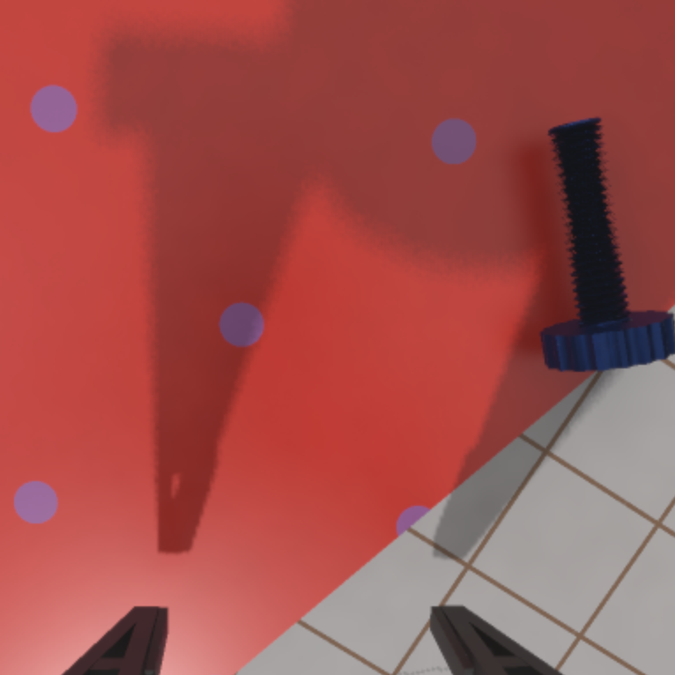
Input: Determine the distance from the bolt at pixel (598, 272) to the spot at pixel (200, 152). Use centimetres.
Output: Approx. 6.5 cm
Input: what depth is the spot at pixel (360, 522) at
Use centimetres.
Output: Approx. 13.0 cm
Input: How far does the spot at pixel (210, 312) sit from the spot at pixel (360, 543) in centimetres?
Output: Approx. 4.7 cm
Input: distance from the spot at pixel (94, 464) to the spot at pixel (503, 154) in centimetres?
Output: Approx. 8.5 cm
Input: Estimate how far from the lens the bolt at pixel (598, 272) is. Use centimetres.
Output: Approx. 11.8 cm
